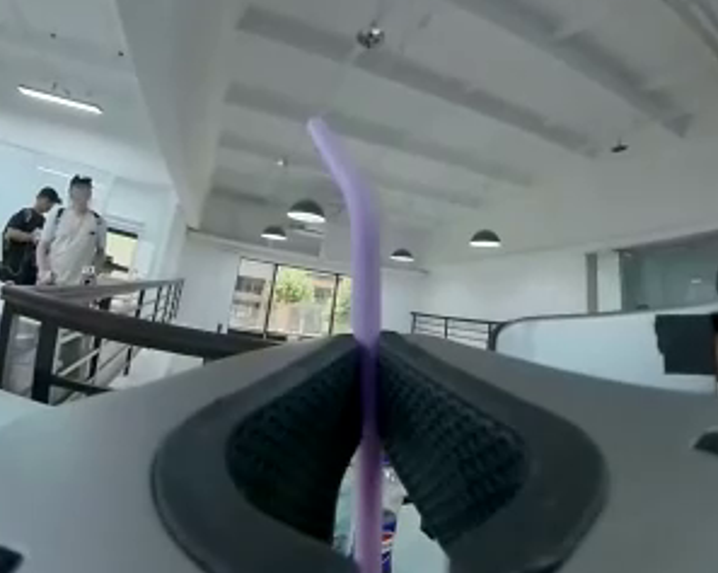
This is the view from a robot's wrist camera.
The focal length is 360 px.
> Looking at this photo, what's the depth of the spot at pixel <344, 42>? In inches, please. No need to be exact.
130 inches
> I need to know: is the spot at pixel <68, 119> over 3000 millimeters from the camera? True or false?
true
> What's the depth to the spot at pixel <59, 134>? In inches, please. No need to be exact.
163 inches
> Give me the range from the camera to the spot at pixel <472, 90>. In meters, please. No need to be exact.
3.94 meters
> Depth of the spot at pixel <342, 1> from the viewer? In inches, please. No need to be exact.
105 inches
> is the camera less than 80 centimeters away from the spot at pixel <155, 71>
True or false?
false
